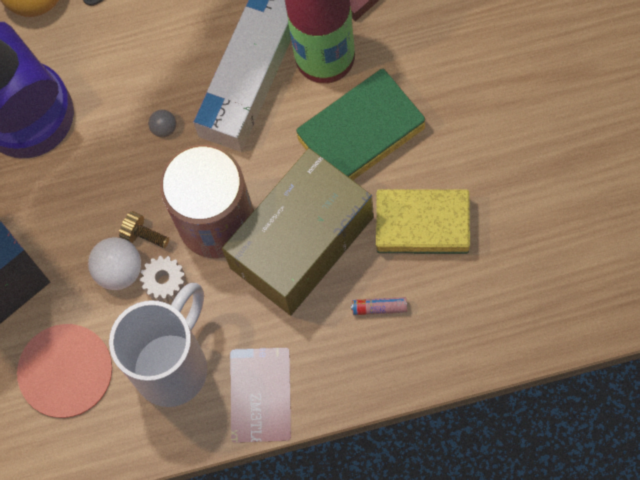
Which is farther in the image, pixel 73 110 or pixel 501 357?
pixel 73 110

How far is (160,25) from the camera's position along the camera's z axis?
1.502m

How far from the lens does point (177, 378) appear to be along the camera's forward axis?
4.273ft

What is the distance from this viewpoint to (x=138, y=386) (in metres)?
1.319

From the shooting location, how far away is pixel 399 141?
4.696ft

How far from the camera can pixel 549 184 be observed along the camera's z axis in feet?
4.679

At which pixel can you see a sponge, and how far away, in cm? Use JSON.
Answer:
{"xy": [422, 221], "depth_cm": 139.7}

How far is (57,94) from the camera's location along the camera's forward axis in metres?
1.402

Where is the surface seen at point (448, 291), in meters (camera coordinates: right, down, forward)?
(0.119, 0.048, 1.400)

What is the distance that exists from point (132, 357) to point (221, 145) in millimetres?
228

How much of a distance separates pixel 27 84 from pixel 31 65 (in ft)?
0.080

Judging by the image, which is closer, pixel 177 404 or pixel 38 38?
pixel 177 404

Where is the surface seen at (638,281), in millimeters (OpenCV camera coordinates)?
(293, 38, 1392)

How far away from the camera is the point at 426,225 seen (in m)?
1.395

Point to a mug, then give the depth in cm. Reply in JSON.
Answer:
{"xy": [160, 347], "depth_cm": 139.6}

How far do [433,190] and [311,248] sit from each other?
0.136 meters

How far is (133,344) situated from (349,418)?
0.206 metres

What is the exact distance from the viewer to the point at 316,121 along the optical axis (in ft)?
4.705
